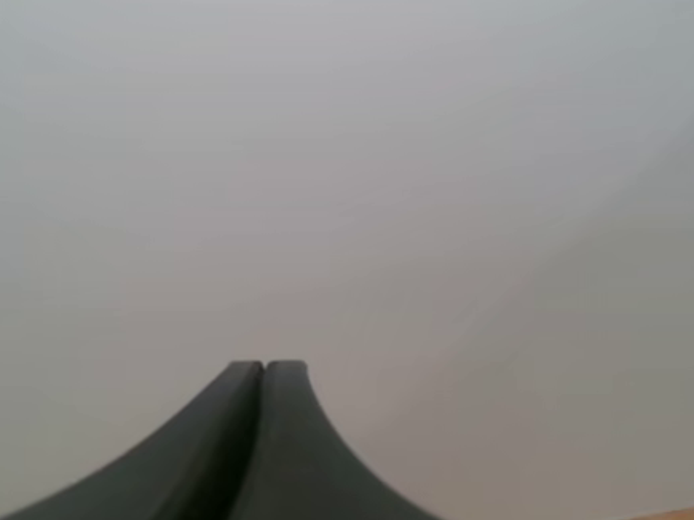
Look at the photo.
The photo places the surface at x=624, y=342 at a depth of 21.8 inches.
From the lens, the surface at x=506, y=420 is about 22.0 inches away.
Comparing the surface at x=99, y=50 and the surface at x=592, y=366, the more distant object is the surface at x=592, y=366.
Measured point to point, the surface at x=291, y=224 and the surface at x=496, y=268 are 7.0 inches apart.
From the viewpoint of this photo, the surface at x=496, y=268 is 20.7 inches away.
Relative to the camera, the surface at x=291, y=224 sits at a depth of 19.6 inches.
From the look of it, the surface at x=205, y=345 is 20.3 inches from the camera.
